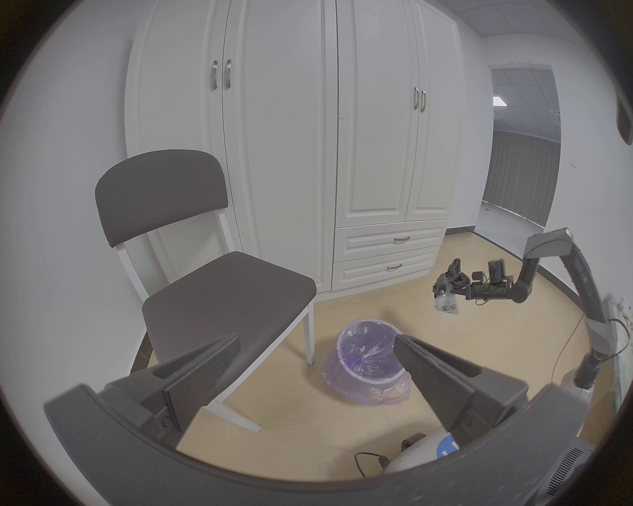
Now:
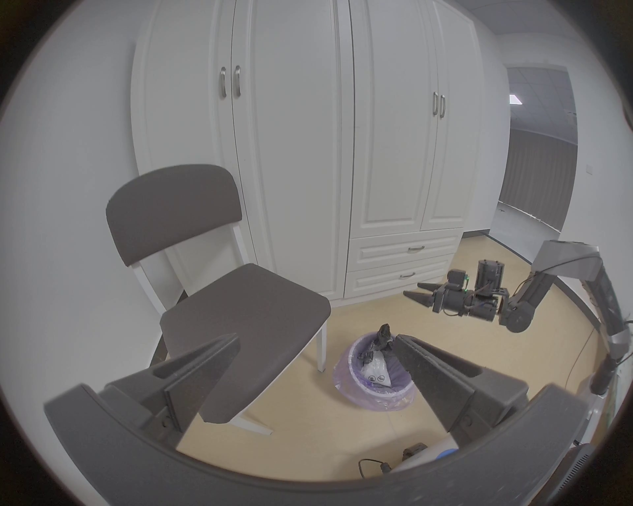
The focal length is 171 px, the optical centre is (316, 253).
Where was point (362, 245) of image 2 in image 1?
[348, 235]
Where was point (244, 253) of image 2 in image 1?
[230, 242]
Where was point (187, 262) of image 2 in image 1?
[172, 253]
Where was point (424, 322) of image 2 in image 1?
[412, 314]
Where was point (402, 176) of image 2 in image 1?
[385, 167]
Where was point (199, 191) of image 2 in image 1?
[187, 175]
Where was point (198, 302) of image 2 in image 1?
[182, 289]
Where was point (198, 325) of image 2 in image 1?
[180, 308]
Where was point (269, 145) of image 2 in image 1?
[256, 134]
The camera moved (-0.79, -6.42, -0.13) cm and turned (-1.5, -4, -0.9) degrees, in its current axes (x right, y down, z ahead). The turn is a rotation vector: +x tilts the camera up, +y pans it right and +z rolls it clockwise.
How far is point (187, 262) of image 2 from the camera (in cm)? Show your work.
Match in image 1: (172, 253)
Lens distortion: too large to triangulate
Depth by eye ~ 63.1 cm
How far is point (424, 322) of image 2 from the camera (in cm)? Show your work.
Match in image 1: (412, 314)
Lens distortion: too large to triangulate
Depth by eye ~ 82.9 cm
